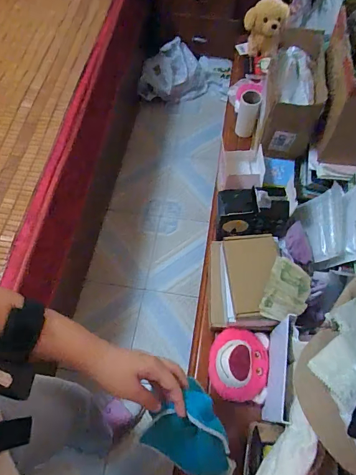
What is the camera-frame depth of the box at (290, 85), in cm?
70.0
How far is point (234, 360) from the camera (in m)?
0.546
